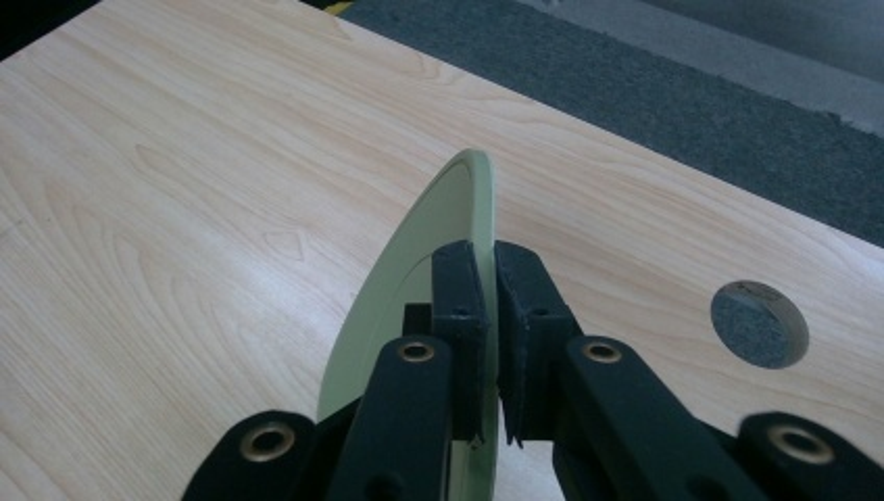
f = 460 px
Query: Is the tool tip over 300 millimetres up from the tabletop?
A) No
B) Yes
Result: A) No
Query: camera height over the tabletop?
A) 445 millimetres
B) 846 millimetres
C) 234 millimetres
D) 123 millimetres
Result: C) 234 millimetres
